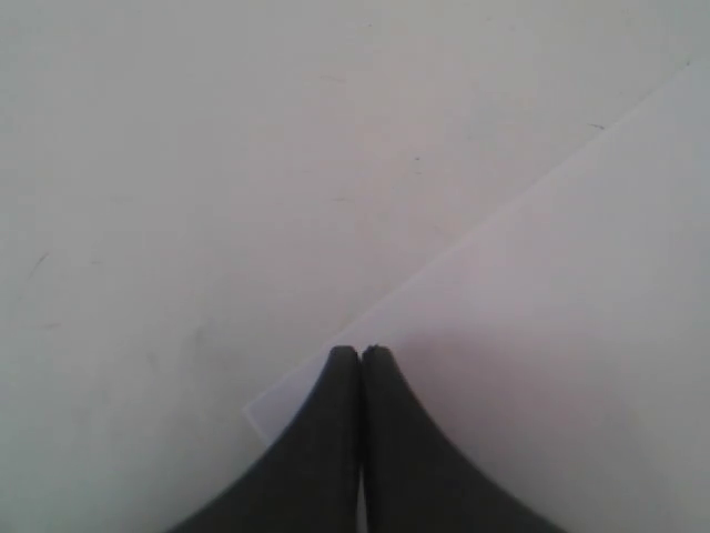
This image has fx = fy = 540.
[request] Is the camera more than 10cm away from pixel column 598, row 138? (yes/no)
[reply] yes
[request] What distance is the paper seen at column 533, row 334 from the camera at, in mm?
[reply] 157mm
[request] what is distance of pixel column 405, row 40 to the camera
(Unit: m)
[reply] 0.199m
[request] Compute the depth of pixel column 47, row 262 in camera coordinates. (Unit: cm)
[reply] 12.0cm
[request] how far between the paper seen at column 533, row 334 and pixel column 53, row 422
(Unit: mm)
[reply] 120mm
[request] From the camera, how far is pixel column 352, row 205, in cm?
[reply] 15.6cm
